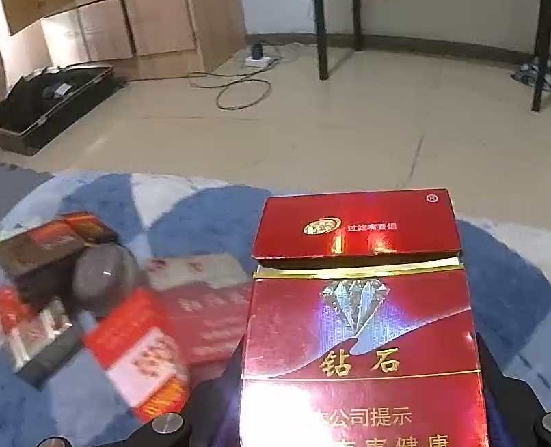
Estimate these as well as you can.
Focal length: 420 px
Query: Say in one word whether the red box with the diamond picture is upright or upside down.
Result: Upright
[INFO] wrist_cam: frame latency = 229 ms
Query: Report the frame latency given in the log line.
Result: The frame latency is 229 ms.
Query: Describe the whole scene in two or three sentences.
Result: A red cigarette box with a diamond picture and gold Chinese lettering is in the foreground, between the black fingers of a gripper. Behind it, several blurry small boxes and a grey rounded object lie on a blue and white patterned fabric. Further back there is a pale tiled floor with a cable, dark furniture legs and an open black case.
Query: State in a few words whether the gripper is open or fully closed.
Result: Partly open, around a box
Query: Is the spot at pixel [471, 115] nearer to the camera than the red cigarette box @ [364, 355], or the other way round?
Result: the red cigarette box @ [364, 355]
